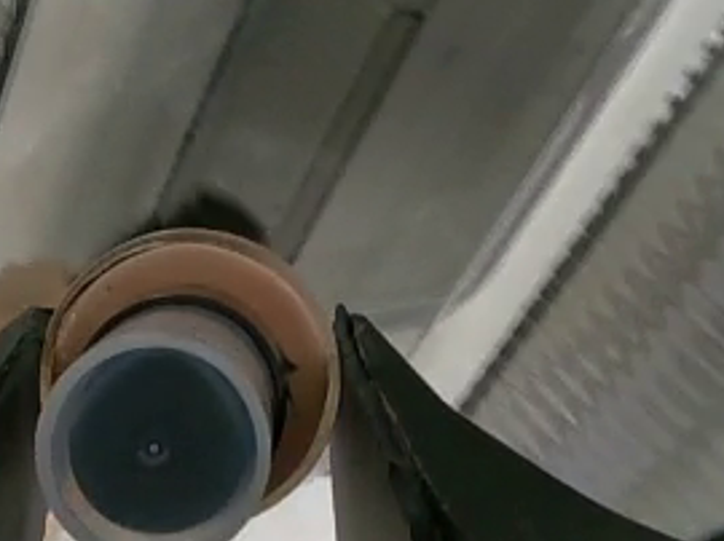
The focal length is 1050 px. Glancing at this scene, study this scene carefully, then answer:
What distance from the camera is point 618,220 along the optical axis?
17.8cm

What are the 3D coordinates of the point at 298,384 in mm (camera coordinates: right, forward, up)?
(-8, 124, -13)

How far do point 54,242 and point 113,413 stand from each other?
0.171m

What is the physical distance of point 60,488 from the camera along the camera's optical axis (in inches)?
4.14

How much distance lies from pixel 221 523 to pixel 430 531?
0.038 metres

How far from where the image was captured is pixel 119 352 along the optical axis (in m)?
0.106

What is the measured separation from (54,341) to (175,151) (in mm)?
154

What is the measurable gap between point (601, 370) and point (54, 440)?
105mm

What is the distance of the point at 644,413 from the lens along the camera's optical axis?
0.176 m

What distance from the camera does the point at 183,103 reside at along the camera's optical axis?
262 mm

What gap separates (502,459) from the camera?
0.314 ft

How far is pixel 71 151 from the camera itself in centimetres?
24.9

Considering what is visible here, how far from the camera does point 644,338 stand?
17.6 centimetres

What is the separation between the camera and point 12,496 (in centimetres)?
10.7

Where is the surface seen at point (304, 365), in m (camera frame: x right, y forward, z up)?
(-0.007, 0.125, -0.011)

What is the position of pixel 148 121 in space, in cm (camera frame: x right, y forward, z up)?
(-5.4, 25.9, 3.7)

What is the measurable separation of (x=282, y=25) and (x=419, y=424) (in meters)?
0.179
